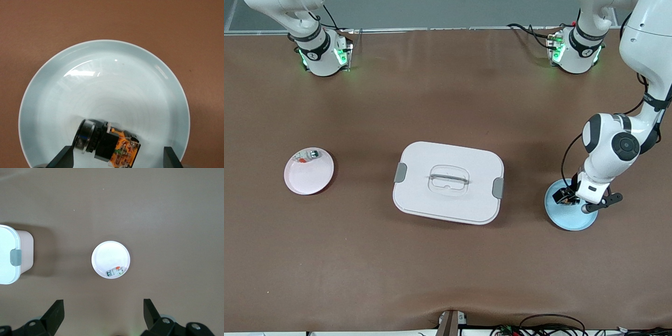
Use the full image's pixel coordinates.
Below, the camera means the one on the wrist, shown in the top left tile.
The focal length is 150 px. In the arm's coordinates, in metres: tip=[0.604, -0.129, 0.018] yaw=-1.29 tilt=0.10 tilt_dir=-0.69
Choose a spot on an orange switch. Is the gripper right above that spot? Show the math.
Orange switch: pixel (109, 145)
Spot straight below the gripper: (118, 154)
Offset right in the image ≈ -0.009 m
Offset up in the image ≈ 0.013 m
Image right, in the arm's axes = (cos(yaw), sin(yaw)) = (cos(-1.29), sin(-1.29)) = (0.277, -0.961)
Image up, in the arm's axes = (-sin(yaw), cos(yaw)) = (0.961, 0.277)
Move = offset right * image right + offset up * image up = -0.009 * (0.277, -0.961) + 0.013 * (0.961, 0.277) = (0.010, 0.012) m
New position = tip + move = (0.604, -0.129) + (0.010, 0.012) = (0.614, -0.117) m
Distance to move = sqrt(0.010^2 + 0.012^2) = 0.016 m
Lined up (within 0.02 m)? 0.016 < 0.02, so yes
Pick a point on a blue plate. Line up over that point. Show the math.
Blue plate: pixel (111, 87)
Spot straight below the gripper: (118, 154)
Offset right in the image ≈ -0.006 m
Offset up in the image ≈ 0.073 m
Image right, in the arm's axes = (cos(yaw), sin(yaw)) = (cos(-1.29), sin(-1.29)) = (0.277, -0.961)
Image up, in the arm's axes = (-sin(yaw), cos(yaw)) = (0.961, 0.277)
Move = offset right * image right + offset up * image up = -0.006 * (0.277, -0.961) + 0.073 * (0.961, 0.277) = (0.068, 0.026) m
New position = tip + move = (0.604, -0.129) + (0.068, 0.026) = (0.672, -0.103) m
Distance to move = sqrt(0.068^2 + 0.026^2) = 0.073 m
Lined up before the move (within 0.02 m)? 0.073 >= 0.02, so no
